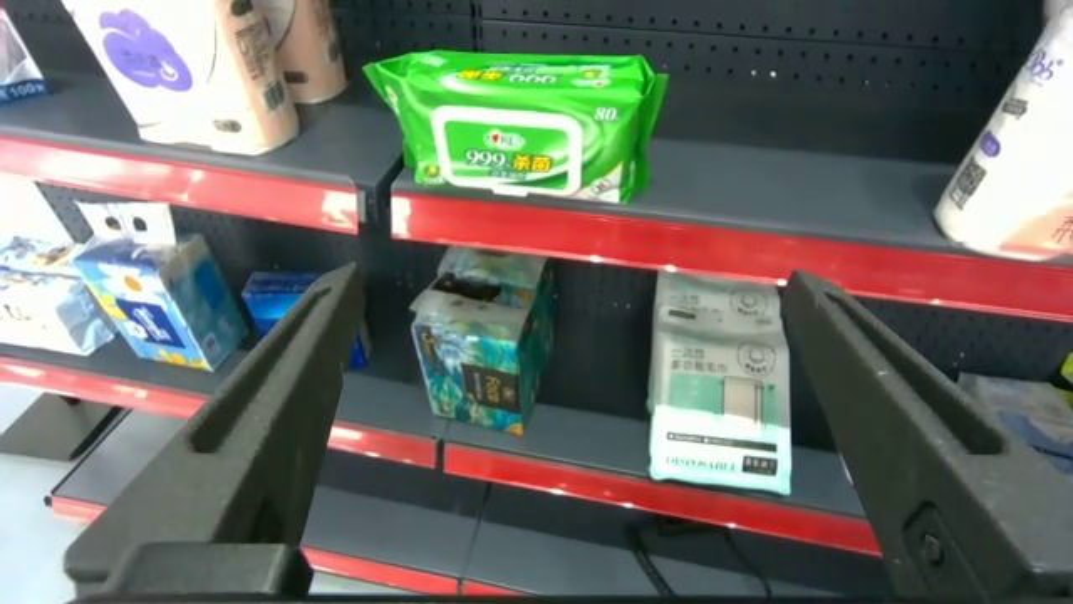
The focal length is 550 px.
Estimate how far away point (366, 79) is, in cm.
63.1
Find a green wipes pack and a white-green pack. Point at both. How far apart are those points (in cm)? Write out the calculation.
Green wipes pack: pixel (510, 124), depth: about 39.9 cm
White-green pack: pixel (721, 395), depth: about 69.7 cm
Difference in the image plane: about 34.9 cm
Depth difference = 69.7 - 39.9 = 29.8 cm
Total distance = sqrt(difference in the image plane^2 + depth difference^2) = sqrt(34.9^2 + 29.8^2) = 45.9 cm
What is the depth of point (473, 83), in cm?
39.6
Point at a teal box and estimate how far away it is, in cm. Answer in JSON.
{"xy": [487, 343], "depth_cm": 62.1}
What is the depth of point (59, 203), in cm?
85.6
